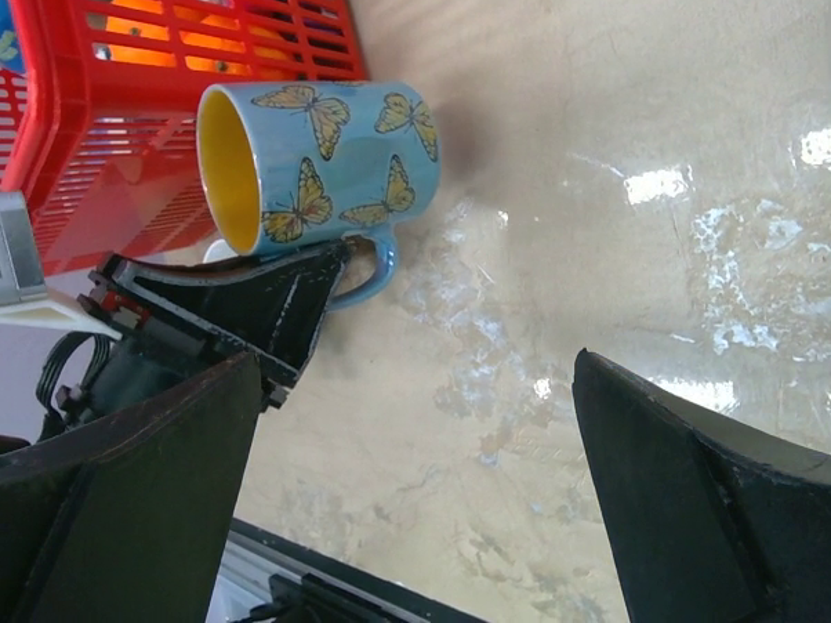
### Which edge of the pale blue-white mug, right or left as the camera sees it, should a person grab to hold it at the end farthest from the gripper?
Left.

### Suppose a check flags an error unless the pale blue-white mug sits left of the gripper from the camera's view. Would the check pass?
Yes.

